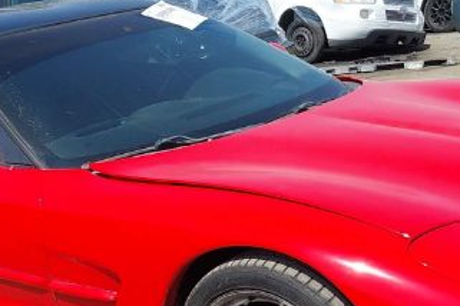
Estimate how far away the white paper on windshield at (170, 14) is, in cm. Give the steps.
Endpoints: (148, 7), (202, 23)
Real size ≈ 22.6 cm
Apparent size = √((202 − 148)² + (23 − 7)²) = 56 px
Focal length ≈ 1030 px
Depth = focal length × real size ÷ apparent size = 1030 × 22.6 ÷ 56 = 415.7 cm
